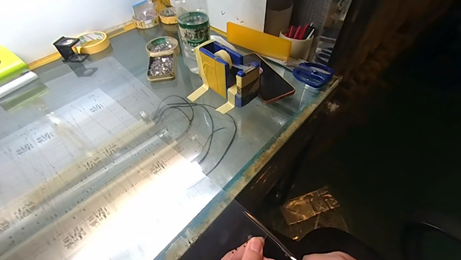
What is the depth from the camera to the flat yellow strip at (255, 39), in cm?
50.6
